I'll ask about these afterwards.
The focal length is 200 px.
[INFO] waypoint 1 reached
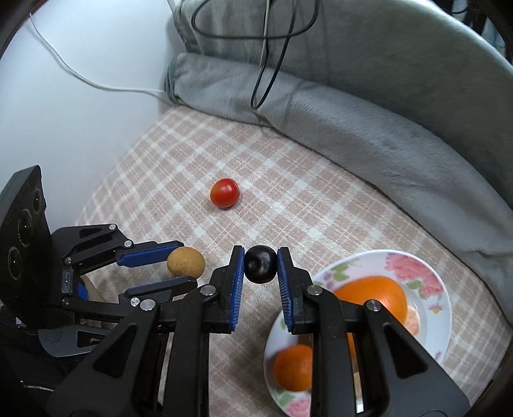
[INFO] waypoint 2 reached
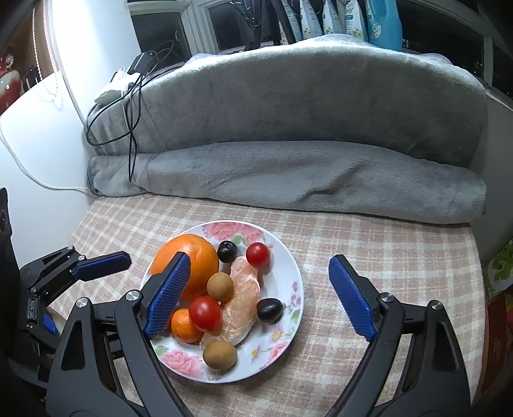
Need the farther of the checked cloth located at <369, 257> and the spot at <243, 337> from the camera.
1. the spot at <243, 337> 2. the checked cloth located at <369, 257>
2
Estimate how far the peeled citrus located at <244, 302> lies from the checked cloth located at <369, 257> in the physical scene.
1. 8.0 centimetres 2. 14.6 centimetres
2
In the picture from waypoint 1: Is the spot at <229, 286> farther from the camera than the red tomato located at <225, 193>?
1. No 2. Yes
1
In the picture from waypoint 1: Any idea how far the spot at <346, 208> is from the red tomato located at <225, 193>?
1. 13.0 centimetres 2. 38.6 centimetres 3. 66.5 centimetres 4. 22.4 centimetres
1
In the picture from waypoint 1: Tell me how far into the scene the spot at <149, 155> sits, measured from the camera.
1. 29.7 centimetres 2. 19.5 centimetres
1
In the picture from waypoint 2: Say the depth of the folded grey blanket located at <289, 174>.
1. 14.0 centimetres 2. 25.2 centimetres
2
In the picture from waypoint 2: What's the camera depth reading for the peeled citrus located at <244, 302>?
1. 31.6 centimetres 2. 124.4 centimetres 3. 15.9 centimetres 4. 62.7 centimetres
3
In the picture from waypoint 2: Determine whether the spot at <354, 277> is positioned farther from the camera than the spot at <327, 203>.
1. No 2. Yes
1
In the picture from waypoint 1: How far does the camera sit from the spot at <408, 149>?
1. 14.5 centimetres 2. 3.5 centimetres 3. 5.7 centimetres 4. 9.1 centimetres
1
